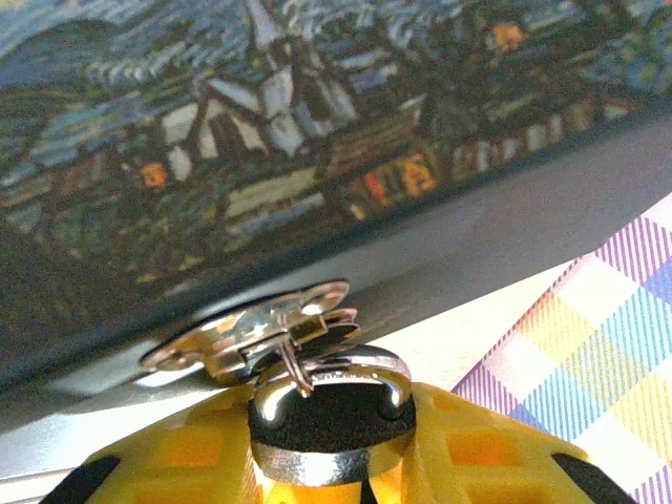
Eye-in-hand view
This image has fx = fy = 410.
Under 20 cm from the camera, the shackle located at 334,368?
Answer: yes
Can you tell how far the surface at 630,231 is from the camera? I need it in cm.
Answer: Close to 64.4 cm.
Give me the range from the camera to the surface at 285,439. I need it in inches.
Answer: It's roughly 2.7 in from the lens.
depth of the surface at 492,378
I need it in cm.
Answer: I'd estimate 73.3 cm.
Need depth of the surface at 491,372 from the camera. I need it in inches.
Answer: The camera is 29.0 in from the surface at 491,372.
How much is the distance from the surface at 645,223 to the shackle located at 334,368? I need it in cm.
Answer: Approximately 74.8 cm.
